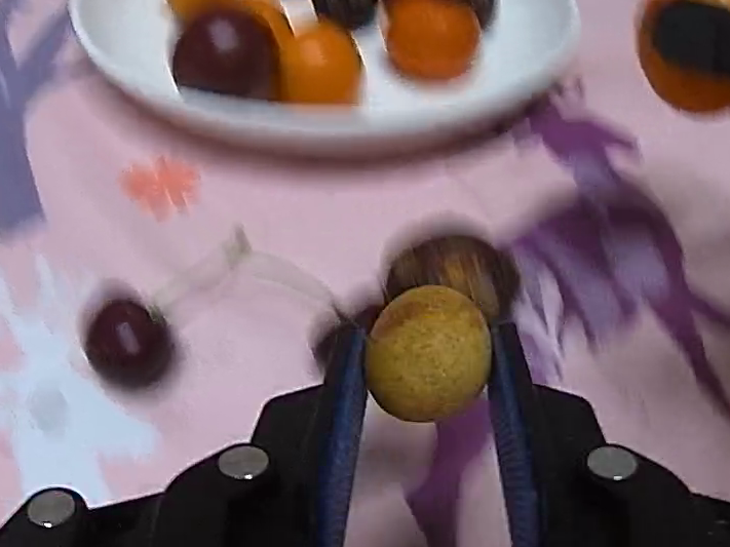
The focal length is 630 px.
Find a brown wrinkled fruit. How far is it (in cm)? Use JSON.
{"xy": [460, 269], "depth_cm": 19.0}
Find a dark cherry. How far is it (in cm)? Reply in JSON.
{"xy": [128, 341], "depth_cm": 15.7}
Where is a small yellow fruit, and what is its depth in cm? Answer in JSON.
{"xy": [429, 353], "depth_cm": 10.7}
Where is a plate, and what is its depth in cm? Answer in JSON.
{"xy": [537, 28], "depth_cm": 30.9}
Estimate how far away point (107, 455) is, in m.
0.151
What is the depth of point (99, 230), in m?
0.203
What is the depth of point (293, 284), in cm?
20.1
